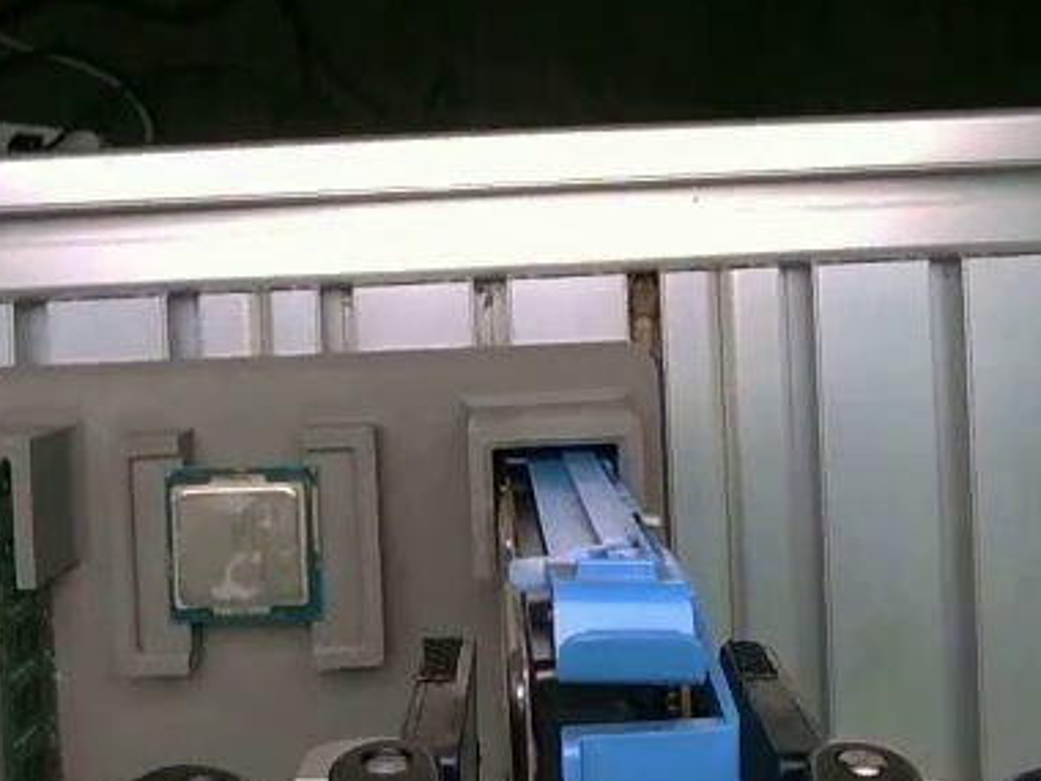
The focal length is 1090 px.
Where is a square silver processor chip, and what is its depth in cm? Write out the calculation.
Location: (242, 524)
Edges: (239, 473), (245, 620)
Apparent size = √((245 - 239)² + (620 - 473)²) = 147 px
Real size ≈ 3.6 cm
Distance = focal length · real size / apparent size = 1090 · 3.6 / 147 = 26.7 cm
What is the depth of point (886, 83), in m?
1.12
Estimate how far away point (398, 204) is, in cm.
28.2
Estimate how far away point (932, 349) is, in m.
0.28
